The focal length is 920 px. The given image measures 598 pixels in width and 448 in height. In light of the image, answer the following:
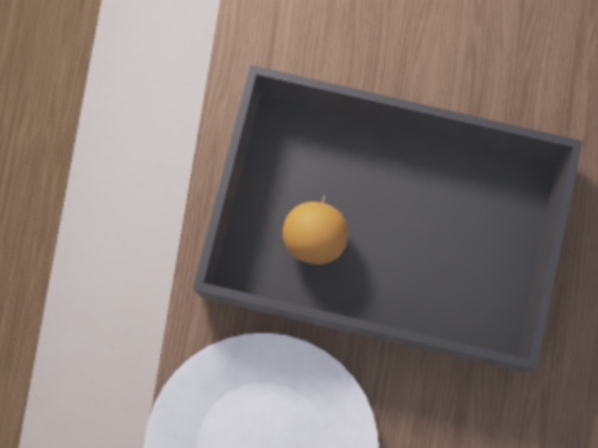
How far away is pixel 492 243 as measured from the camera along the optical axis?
1.069m

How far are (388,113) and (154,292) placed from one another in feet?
2.618

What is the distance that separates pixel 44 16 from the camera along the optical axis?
1536 mm

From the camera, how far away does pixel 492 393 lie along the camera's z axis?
103.7 centimetres

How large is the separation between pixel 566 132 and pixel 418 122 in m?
0.186

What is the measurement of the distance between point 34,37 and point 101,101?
0.988ft

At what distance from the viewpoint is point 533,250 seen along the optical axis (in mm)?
1066

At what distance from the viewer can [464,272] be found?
1063 mm

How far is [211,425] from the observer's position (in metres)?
1.034

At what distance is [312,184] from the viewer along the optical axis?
108.8 cm

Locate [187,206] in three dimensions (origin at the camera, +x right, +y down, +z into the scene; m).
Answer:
(-0.130, -0.020, 1.090)

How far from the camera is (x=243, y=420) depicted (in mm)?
1035

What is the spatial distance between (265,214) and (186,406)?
240mm

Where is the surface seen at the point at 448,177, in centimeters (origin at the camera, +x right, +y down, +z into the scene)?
(17.7, -5.5, 108.6)

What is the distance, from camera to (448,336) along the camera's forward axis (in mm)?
1049

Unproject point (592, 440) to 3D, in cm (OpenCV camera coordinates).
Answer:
(33.5, 24.7, 102.3)
